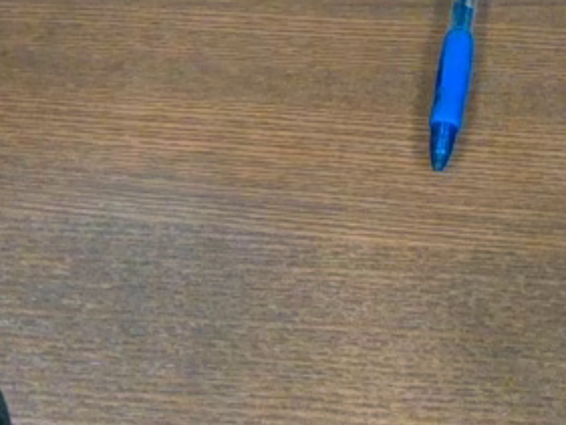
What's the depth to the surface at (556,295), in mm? about 201 millimeters
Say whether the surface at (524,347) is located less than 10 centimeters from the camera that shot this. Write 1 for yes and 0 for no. 0
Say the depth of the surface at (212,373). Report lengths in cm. about 20.6 centimeters
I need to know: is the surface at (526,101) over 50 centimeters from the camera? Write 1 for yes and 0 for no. 0
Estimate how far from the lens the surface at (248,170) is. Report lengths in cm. about 23.3 centimeters
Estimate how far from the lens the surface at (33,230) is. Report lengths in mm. about 234 millimeters
